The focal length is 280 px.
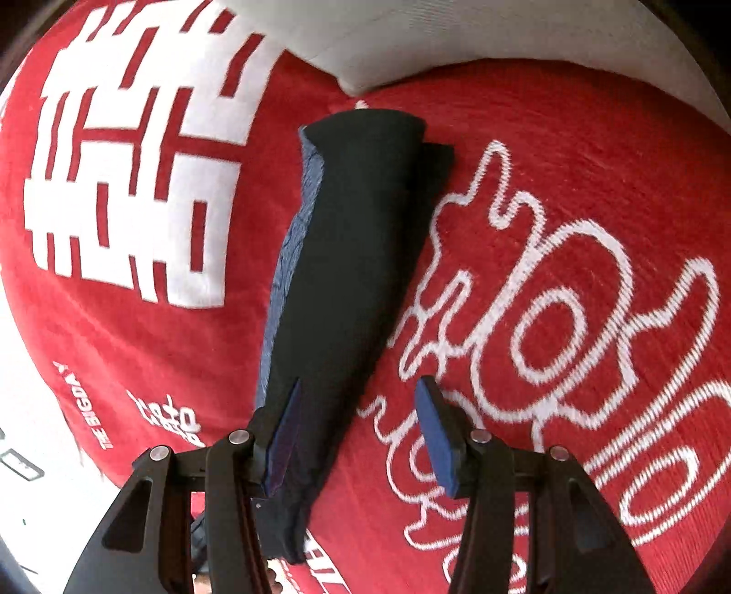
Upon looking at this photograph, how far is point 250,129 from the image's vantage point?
20.2 cm

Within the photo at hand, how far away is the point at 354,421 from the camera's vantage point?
0.186 m

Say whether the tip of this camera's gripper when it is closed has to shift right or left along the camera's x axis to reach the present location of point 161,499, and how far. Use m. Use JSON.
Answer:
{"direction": "left", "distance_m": 0.050}

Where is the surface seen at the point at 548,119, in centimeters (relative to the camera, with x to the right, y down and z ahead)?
(7.5, -7.6, 7.2)

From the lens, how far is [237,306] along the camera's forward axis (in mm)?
311

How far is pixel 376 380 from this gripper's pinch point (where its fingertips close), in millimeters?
38

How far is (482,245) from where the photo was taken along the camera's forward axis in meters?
0.106

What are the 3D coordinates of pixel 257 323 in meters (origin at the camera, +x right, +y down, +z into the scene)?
(-0.128, 0.014, 0.340)

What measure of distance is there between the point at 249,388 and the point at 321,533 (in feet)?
0.795

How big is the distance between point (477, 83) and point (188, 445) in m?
0.686

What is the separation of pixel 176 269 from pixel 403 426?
26.4 centimetres

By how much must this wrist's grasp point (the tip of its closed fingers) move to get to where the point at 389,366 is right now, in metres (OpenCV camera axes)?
(0.016, -0.006, 0.027)

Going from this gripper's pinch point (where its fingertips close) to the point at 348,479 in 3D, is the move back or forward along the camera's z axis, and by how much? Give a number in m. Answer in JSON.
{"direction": "forward", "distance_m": 0.066}

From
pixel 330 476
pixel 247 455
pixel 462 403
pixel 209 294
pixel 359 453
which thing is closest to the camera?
pixel 247 455

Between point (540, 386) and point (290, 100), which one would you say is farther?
point (290, 100)

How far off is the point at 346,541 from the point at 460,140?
320 mm

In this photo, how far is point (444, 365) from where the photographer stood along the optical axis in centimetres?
12.4

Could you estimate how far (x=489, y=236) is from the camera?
0.339ft

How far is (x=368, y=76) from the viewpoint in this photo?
14.0 centimetres

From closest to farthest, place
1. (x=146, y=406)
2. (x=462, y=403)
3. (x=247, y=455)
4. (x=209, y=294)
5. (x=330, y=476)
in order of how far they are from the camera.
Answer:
(x=247, y=455) → (x=462, y=403) → (x=330, y=476) → (x=209, y=294) → (x=146, y=406)

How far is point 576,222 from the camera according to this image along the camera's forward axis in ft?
0.237

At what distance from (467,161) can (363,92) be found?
12.4 cm

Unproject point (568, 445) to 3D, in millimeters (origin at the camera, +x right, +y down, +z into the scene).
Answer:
(77, 49, 73)

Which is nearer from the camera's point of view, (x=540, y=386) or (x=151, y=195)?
(x=540, y=386)

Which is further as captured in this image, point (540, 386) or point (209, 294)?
point (209, 294)

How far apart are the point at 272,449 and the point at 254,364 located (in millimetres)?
332

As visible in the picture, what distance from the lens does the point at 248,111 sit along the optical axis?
7.51 inches
